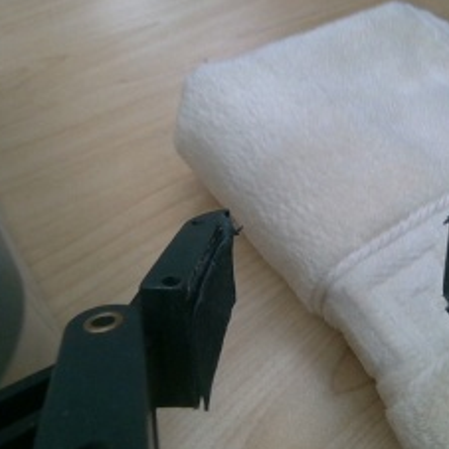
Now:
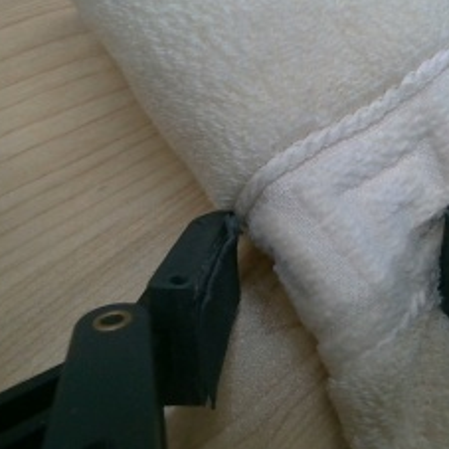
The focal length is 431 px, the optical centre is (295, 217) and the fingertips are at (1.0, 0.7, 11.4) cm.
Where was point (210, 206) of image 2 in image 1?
[300, 303]
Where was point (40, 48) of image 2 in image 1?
[176, 205]
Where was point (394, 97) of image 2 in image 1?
[404, 226]
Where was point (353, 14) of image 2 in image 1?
[374, 183]
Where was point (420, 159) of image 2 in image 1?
[427, 262]
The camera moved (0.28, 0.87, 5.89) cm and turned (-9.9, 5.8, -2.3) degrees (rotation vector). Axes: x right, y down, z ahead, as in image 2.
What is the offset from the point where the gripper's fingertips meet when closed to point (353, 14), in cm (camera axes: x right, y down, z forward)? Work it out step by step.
In image 1: (374, 183)
Lens distortion: small
Without the rotation = (374, 183) rotated by (9.9, -5.8, 2.3) degrees = (334, 110)
Parallax in y = 110 − 14 = 96 px
Pixels from centre = 110 − 217 = -107 px
Depth = (focal length × move down − pixels from centre × move ahead) / parallax = (431 × 0.87 − (-107) × 5.89) / 96 = (374.97 − (-630.23)) / 96 = 1005.2 / 96 = 10.5 cm
Right of the camera = (x − centre x) × depth / focal length = (353 − 295) × 10.5 / 431 = 1.4 cm
Down from the camera = (y − centre y) × depth / focal length = (14 − 217) × 10.5 / 431 = -4.9 cm
From the fingertips = (right, down, depth) − fingertips = (1.4, -4.9, 10.5) − (1.0, 0.7, 11.4) = (0.4, -5.6, -0.9) cm
If I closed now, would that point be between the fingertips? no
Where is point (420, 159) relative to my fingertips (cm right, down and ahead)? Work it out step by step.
In image 1: (427, 262)
Lens distortion: small
Without the rotation = (427, 262) rotated by (9.9, -5.8, 2.3) degrees = (380, 191)
Parallax in x = 380 − 420 = -40 px
Pixels from centre = 380 − 295 = 85 px
Depth = (focal length × move right − pixels from centre × move ahead) / parallax = (431 × 0.28 − 85 × 5.89) / (-40) = (120.68 − 500.65) / (-40) = -379.97 / (-40) = 9.5 cm
Right of the camera = (x − centre x) × depth / focal length = (420 − 295) × 9.5 / 431 = 2.8 cm
Down from the camera = (y − centre y) × depth / focal length = (159 − 217) × 9.5 / 431 = -1.3 cm
From the fingertips = (right, down, depth) − fingertips = (2.8, -1.3, 9.5) − (1.0, 0.7, 11.4) = (1.8, -2.0, -1.9) cm
If I closed now, would that point be between the fingertips? no
